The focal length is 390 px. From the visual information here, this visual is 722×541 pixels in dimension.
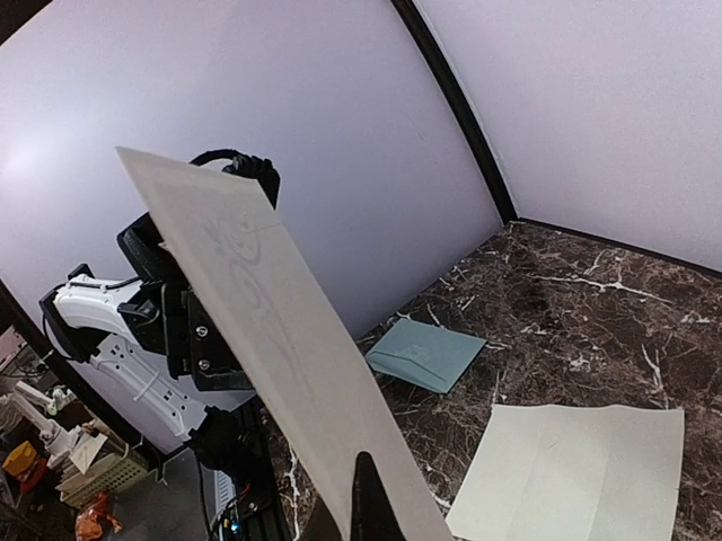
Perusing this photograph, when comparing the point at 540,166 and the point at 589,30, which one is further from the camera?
the point at 540,166

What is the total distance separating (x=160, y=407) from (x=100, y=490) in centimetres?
48.9

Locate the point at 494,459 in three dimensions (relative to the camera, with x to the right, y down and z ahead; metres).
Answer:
(0.175, 0.228, 0.409)

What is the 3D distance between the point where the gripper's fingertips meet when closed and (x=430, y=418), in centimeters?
47.0

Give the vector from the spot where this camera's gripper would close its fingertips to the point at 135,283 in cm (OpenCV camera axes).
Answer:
(-23.8, -3.9, 29.2)

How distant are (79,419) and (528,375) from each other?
1370mm

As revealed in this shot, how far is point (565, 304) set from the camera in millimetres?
546

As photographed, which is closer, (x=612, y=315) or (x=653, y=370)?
(x=653, y=370)

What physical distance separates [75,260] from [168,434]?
431 millimetres

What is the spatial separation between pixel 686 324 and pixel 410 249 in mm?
562

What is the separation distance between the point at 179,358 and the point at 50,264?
58.1 centimetres

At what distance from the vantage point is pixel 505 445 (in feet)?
1.366

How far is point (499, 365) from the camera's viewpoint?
1.737 ft

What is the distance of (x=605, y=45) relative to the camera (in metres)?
0.390

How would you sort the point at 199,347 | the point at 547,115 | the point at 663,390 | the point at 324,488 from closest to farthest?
1. the point at 324,488
2. the point at 199,347
3. the point at 663,390
4. the point at 547,115

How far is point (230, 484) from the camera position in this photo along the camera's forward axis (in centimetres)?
59.5

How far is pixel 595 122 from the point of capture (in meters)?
0.496

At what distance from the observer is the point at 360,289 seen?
0.807 meters

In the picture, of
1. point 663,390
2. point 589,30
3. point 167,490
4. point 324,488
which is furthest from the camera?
point 167,490

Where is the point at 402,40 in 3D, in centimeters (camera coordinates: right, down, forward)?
(10.9, -48.6, 70.9)

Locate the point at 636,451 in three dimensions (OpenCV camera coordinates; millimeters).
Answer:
(308, 194, 306)

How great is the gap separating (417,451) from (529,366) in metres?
0.196

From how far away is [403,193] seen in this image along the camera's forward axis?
79.0 cm

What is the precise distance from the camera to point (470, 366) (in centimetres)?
55.9

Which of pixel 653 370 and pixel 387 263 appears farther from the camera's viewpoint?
pixel 387 263

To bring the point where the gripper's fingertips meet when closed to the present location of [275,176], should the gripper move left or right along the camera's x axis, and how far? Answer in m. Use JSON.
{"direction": "left", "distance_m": 0.050}

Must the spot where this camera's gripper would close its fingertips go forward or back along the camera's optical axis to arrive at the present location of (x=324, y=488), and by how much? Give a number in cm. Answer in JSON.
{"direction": "back", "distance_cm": 2.1}
